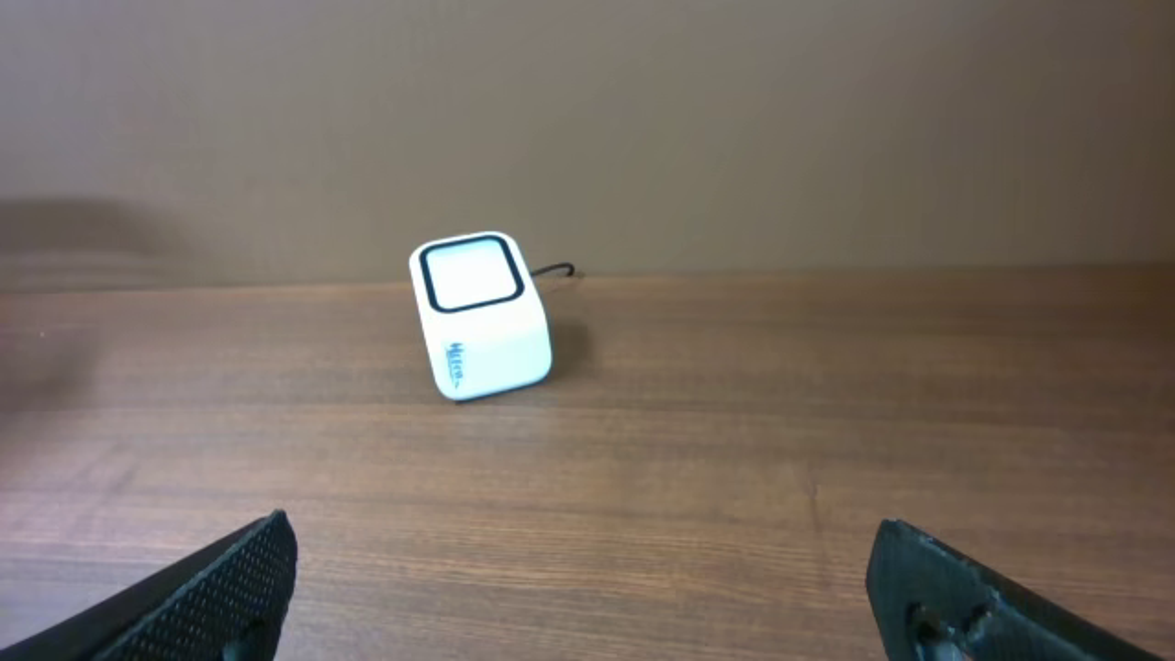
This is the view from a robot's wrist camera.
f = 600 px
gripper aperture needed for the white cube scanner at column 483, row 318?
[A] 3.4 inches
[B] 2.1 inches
A

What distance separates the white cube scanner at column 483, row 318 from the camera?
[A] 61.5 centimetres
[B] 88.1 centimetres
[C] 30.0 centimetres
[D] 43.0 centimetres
D

